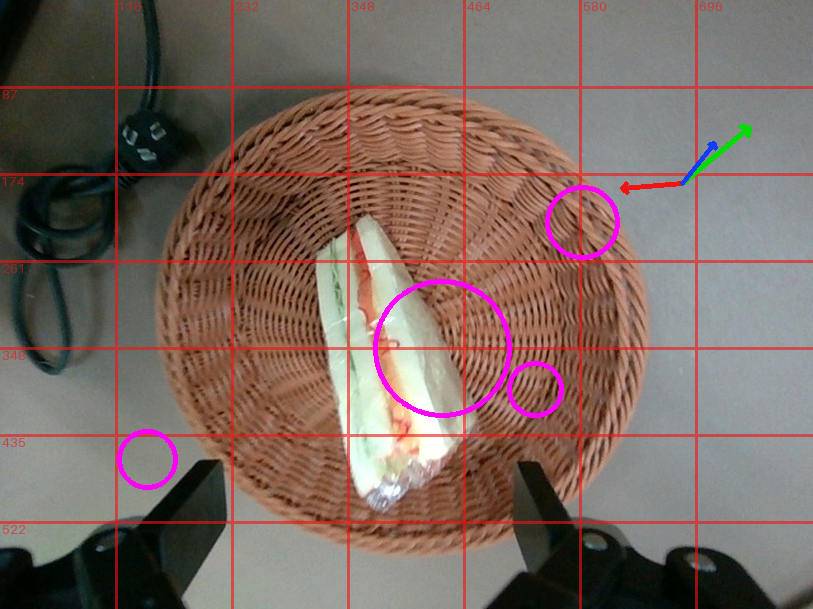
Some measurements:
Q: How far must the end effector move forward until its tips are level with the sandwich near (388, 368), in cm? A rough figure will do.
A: 8 cm.
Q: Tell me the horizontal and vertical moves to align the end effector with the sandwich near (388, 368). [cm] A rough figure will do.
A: Right by 0 cm; up by 1 cm.
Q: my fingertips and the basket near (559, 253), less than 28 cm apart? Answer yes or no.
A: Yes.
